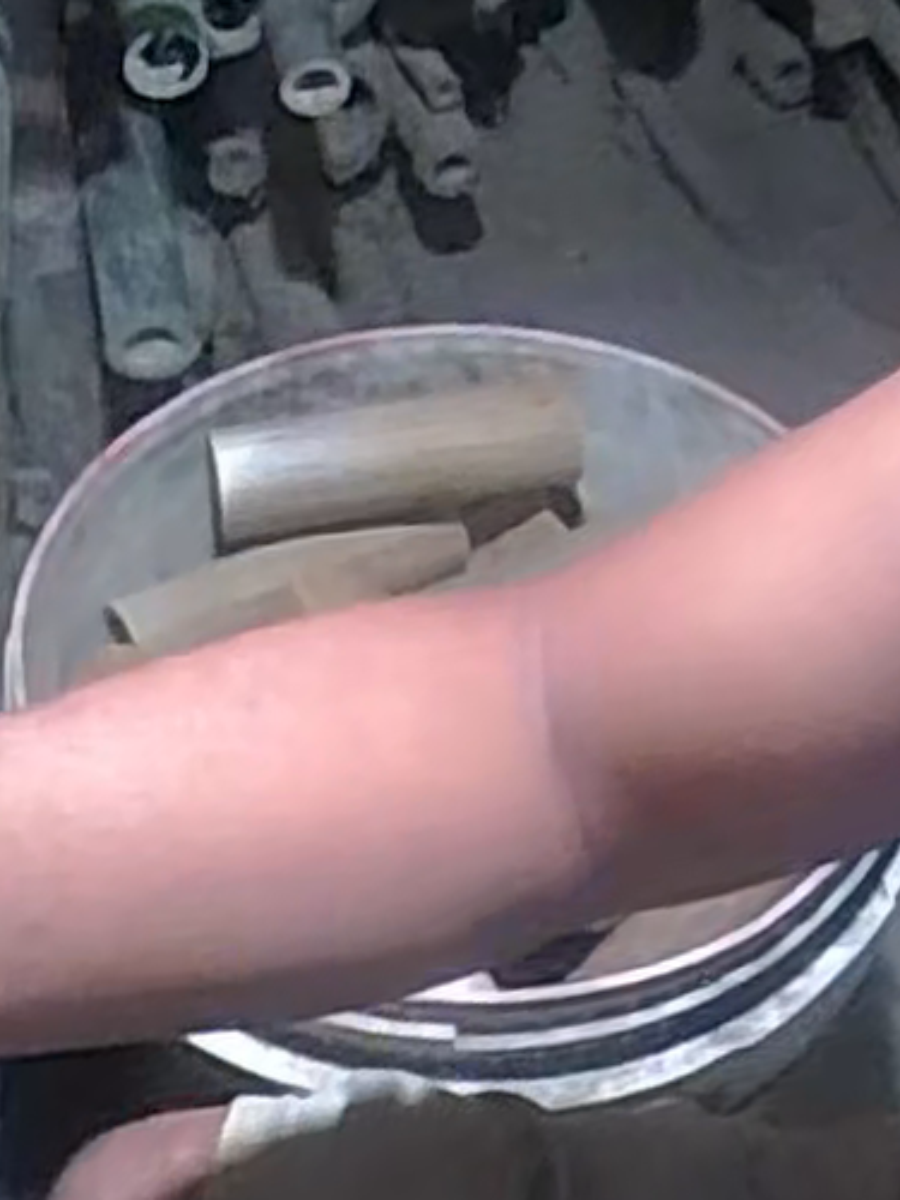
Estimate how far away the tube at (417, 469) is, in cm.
88.9
